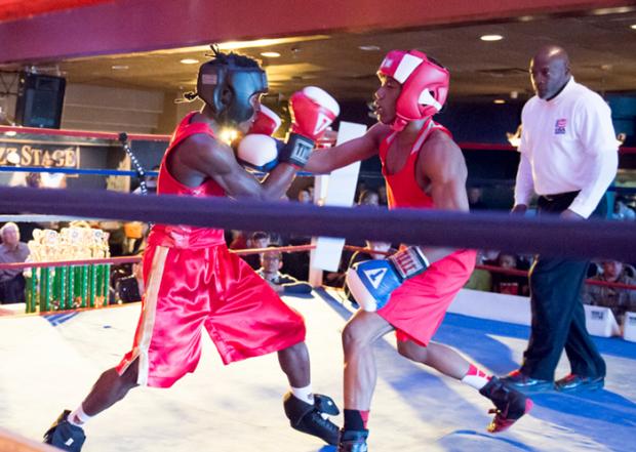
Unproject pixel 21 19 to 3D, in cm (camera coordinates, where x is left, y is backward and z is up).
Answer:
(262, -759, 182)

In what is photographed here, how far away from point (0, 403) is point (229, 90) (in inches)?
43.9

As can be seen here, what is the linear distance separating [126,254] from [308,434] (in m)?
6.88

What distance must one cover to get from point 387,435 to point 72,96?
34.9 ft

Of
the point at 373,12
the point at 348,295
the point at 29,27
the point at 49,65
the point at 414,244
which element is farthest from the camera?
the point at 49,65

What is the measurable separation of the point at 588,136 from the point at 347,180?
199 cm

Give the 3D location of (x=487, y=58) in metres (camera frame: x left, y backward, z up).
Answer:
(-1.65, -8.38, 1.63)

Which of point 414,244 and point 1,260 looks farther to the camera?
point 1,260

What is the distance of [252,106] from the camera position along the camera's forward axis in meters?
1.97

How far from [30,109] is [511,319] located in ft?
24.7

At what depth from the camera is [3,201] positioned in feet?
2.81

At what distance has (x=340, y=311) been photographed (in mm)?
4023

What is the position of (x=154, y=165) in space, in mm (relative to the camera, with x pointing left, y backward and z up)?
(2362, -12430, 874)

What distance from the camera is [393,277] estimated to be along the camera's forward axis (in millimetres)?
1838

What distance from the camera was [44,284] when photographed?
3.75 meters

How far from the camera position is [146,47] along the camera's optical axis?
6.51 metres

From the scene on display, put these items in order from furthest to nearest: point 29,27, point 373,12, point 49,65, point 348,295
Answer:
point 49,65 → point 29,27 → point 373,12 → point 348,295

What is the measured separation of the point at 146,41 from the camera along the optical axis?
6.48 m

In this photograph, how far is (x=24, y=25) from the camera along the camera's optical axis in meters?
7.75

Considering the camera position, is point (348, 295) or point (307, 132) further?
point (348, 295)

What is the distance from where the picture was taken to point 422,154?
1.93m

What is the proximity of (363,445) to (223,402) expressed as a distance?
2.39 ft
